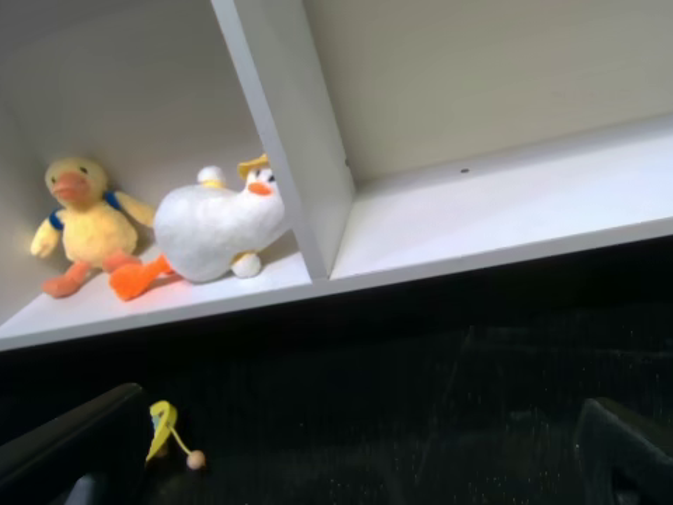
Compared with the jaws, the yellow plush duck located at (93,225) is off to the left.
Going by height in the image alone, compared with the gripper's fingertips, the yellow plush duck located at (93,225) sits higher.
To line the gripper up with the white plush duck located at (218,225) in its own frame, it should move 0.117m to the left and 0.067m down.
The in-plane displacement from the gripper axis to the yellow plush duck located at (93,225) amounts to 0.267m to the left and 0.104m down.
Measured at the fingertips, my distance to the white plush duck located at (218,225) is 0.271m.
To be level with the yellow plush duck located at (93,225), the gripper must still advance 0.316m.
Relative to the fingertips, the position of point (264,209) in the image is higher.
